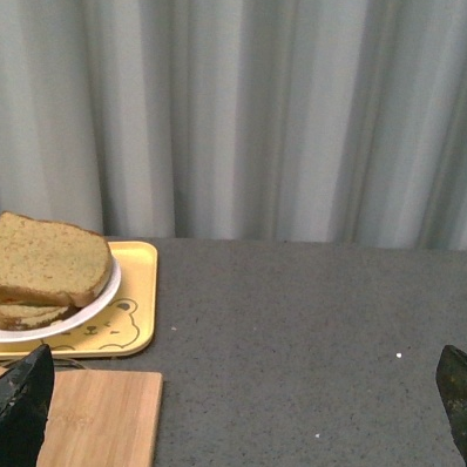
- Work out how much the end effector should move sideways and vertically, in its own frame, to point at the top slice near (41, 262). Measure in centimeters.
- 17.9 cm to the left; 19.4 cm down
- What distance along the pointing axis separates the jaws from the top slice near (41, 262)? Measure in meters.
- approximately 0.359 m
